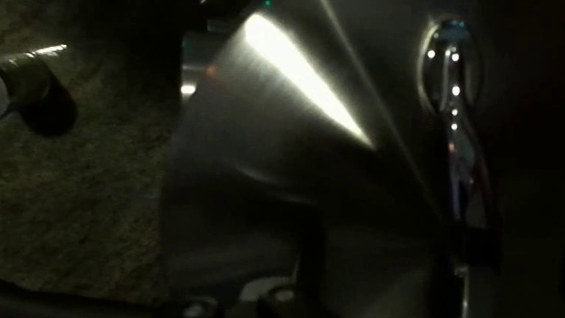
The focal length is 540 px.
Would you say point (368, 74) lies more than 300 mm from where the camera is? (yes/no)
no
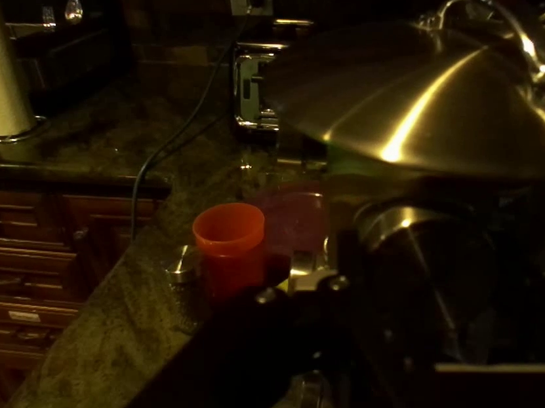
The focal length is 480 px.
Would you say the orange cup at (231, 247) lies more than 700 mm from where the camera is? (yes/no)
no
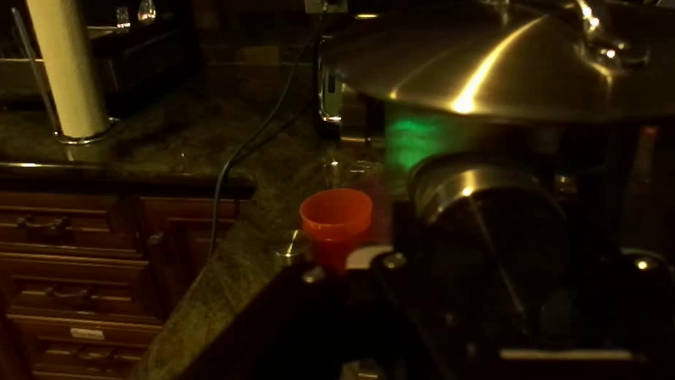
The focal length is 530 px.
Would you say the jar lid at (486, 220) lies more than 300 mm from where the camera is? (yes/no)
no
